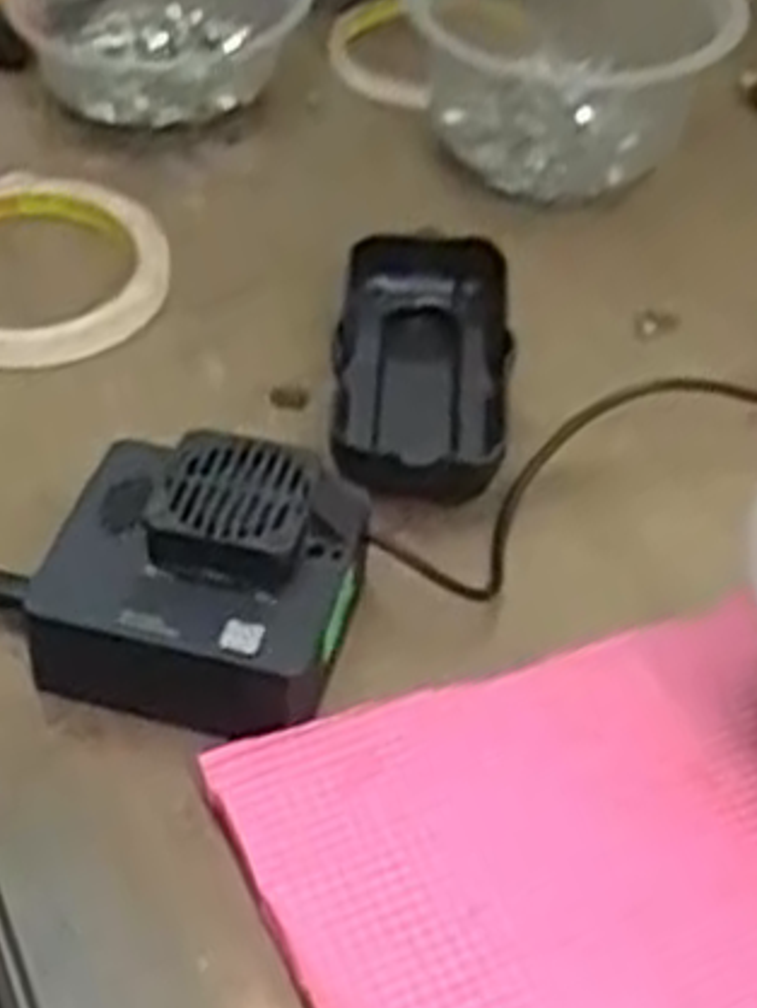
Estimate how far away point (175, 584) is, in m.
0.424
